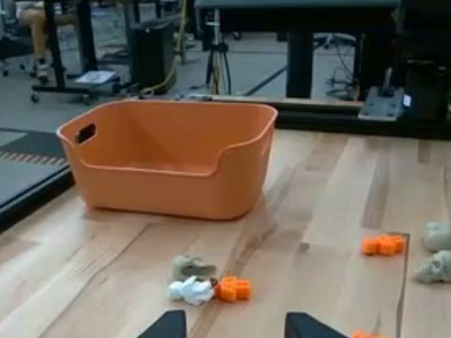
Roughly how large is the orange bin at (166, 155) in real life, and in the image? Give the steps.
True size ≈ 19.3 cm
Opposite edges: (67, 155), (269, 163)
Size in the image = √((269 - 67)² + (163 - 155)²) = 202 px
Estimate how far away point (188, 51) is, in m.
4.906
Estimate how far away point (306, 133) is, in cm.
70.7
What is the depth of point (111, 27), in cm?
498.0
